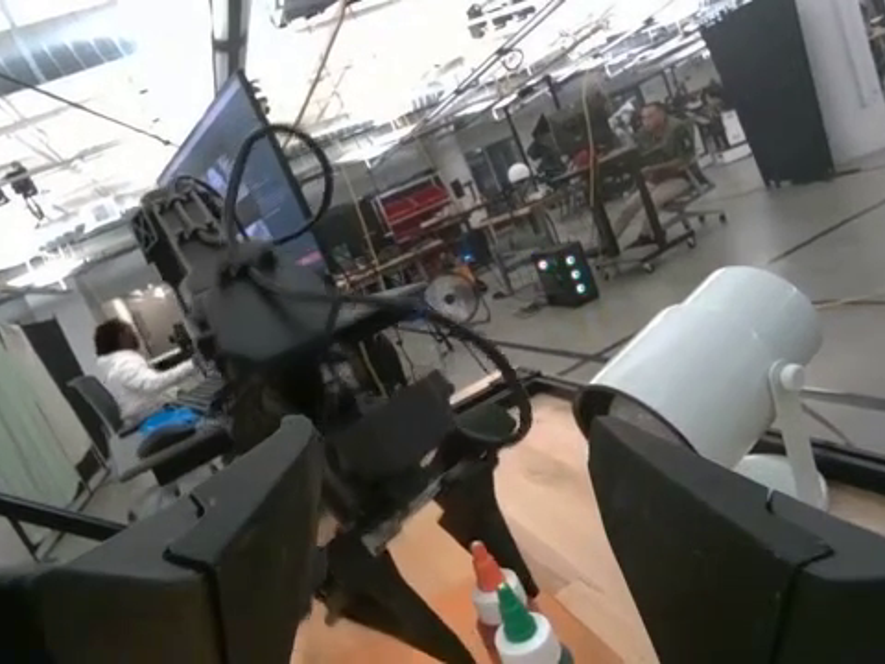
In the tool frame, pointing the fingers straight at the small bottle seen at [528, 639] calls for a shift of 46 millimetres to the right and 164 millimetres down.
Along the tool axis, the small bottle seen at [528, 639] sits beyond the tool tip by 105 millimetres.
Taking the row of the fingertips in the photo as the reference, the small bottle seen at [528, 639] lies below it.
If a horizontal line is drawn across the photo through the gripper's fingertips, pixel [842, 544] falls below it.
